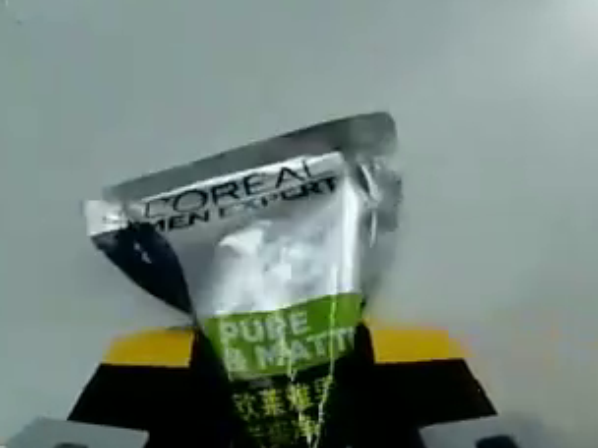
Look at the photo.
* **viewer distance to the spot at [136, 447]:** 61 mm.
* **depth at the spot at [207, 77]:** 179 mm.
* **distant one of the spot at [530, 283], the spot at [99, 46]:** The spot at [99, 46].
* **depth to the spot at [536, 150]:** 170 mm.
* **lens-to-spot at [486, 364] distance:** 128 mm.
